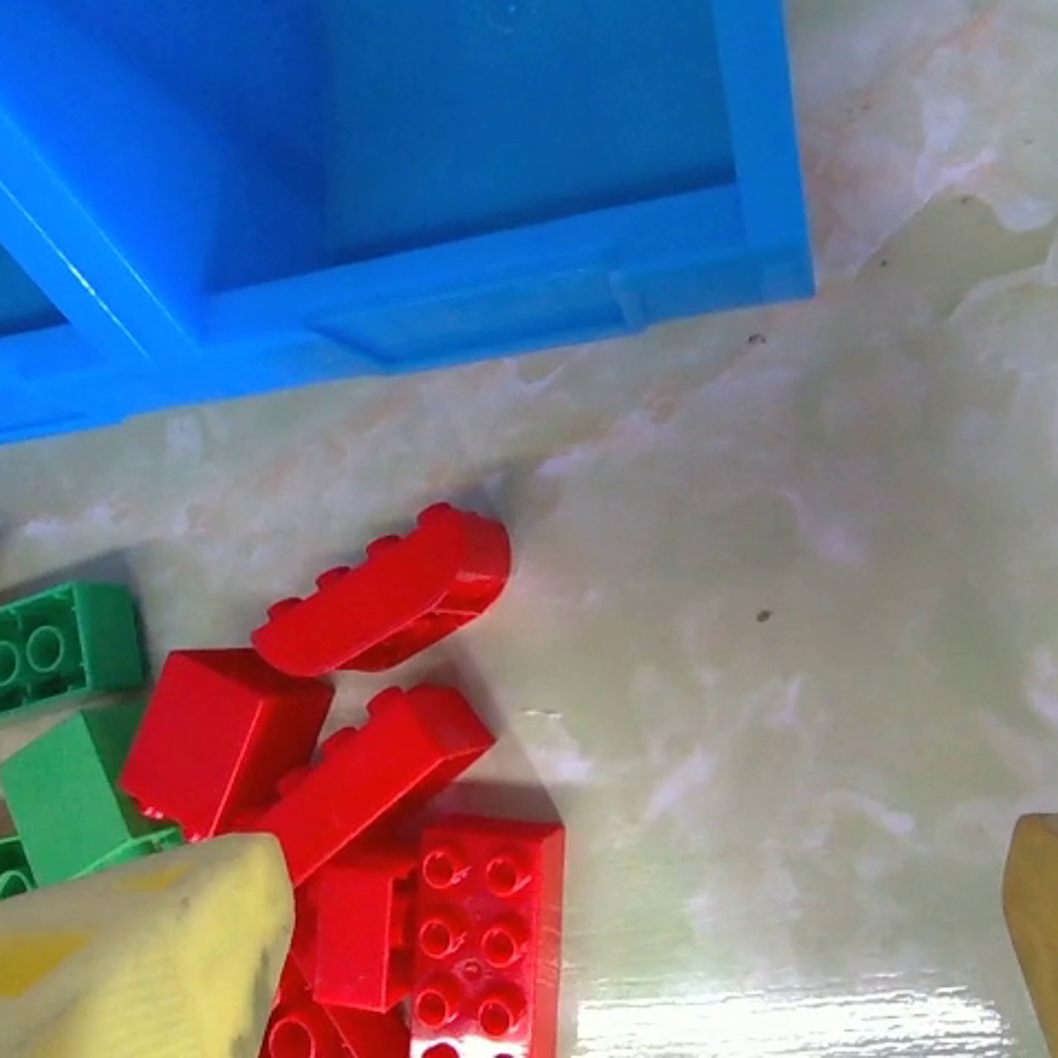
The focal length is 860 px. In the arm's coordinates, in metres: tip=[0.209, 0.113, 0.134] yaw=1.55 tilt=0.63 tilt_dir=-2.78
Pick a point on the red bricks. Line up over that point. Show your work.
Red bricks: at (371, 763)
Where the gripper would land: (777, 747)
Offset right in the image ≈ -0.092 m
Offset up in the image ≈ -0.001 m
Image right, in the arm's axes = (cos(yaw), sin(yaw)) = (cos(1.55), sin(1.55)) = (0.021, 1.000)
Image up, in the arm's axes = (-sin(yaw), cos(yaw)) = (-1.000, 0.021)
Move = offset right × image right + offset up × image up = -0.092 × (0.021, 1.000) + (-0.001) × (-1.000, 0.021) = (-0.001, -0.092) m
Goal = tip + move = (0.209, 0.113) + (-0.001, -0.092) = (0.208, 0.021) m
Length of the move = √((-0.001)² + (-0.092)²) = 0.092 m
Already lined up (within 0.02 m)? 0.092 ≥ 0.02, so no
